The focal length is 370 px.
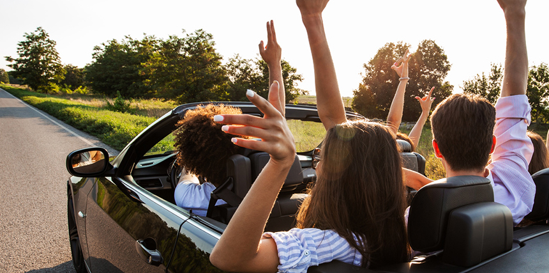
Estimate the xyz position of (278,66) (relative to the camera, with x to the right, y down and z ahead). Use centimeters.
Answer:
(3, -37, 193)

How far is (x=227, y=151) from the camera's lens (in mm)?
2199

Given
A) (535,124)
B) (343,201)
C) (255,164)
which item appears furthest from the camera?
(535,124)

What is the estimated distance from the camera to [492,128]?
4.96 feet

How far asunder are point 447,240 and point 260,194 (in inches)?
26.1

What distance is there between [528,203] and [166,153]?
3.34 m

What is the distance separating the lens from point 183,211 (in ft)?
6.33

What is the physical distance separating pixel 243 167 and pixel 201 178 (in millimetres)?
438

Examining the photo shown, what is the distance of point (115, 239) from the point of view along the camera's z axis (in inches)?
94.9

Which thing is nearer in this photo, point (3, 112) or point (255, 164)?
point (255, 164)

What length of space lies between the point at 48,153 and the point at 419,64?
37.2 m

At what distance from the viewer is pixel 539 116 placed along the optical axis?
31.7 meters

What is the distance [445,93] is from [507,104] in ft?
128

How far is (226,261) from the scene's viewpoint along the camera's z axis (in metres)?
1.07

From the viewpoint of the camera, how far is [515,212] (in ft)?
5.53

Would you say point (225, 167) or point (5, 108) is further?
point (5, 108)

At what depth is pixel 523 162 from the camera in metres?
1.74

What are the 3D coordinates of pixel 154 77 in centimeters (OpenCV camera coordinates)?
(-1197, -614, 3980)

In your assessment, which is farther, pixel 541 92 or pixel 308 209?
pixel 541 92

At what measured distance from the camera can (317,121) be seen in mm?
3237

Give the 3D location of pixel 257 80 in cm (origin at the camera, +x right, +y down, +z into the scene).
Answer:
(-161, -584, 3925)

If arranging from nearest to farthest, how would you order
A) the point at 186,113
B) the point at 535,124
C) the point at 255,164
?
the point at 255,164 < the point at 186,113 < the point at 535,124

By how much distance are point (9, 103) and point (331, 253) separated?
38630 millimetres
